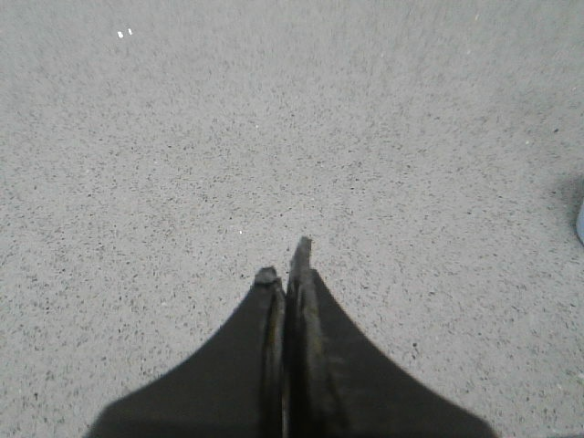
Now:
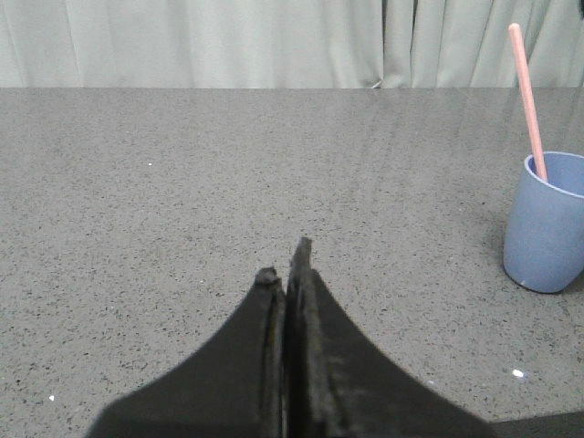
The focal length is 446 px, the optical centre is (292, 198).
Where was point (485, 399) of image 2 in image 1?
[545, 410]
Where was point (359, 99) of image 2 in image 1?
out of view
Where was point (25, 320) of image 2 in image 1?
[34, 316]
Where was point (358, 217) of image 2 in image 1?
[400, 159]
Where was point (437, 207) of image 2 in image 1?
[498, 139]
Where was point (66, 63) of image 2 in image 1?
out of view
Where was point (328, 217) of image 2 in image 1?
[365, 161]
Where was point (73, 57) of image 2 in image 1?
out of view
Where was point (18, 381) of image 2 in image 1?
[36, 395]
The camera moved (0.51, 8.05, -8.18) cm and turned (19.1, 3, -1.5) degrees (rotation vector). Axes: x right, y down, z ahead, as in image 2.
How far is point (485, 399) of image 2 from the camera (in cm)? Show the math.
Same point in image 1: (545, 410)
Lens distortion: small
Corrected for the turn = (545, 410) rotated by (-19.1, -3, 1.5) degrees = (567, 633)
Shift in y = 633 - 399 = 234 px
Pixels from centre = 633 - 198 = 435 px
Depth = (focal length · move down - pixels from centre · move ahead) / shift = (446 · 8.05 - 435 · (-8.18)) / 234 = (3590.3 - (-3558.3)) / 234 = 7148.6 / 234 = 30.5 cm
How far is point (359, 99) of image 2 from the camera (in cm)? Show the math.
Same point in image 1: out of view, so can't triangulate
Depth ≈ 78.5 cm
